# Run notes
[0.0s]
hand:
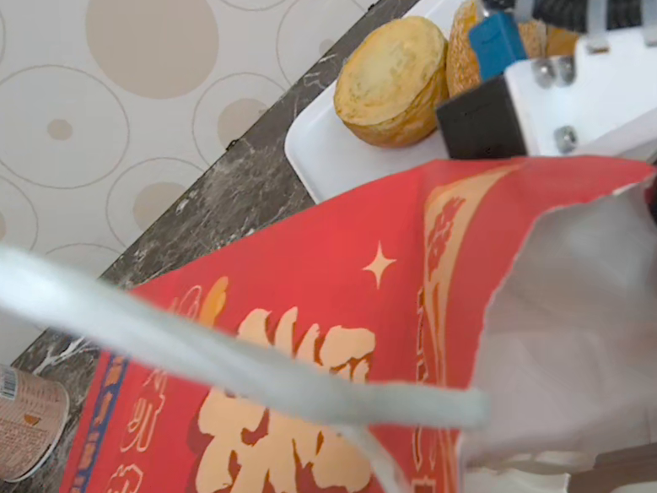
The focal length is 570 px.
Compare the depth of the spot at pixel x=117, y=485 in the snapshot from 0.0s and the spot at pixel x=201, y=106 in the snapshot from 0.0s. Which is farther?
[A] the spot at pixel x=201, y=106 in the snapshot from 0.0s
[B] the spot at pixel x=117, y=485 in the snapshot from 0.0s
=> A
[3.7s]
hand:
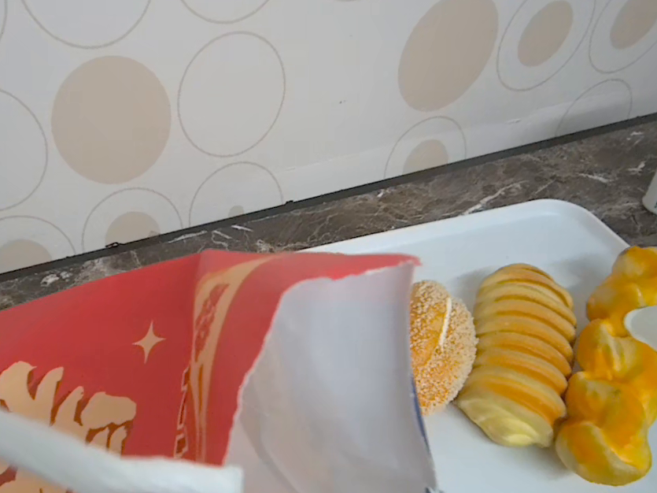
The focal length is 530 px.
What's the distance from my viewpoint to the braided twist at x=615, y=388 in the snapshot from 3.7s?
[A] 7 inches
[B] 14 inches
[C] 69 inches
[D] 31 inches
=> B
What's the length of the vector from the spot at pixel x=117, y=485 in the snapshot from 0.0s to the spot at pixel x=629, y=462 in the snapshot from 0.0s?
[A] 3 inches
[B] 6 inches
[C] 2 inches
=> B
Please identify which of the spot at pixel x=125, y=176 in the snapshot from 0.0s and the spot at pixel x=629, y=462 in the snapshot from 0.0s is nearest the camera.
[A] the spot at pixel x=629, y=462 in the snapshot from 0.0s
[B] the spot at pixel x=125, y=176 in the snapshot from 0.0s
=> A
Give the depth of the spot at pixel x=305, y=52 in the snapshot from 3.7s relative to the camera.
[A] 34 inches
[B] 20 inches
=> B
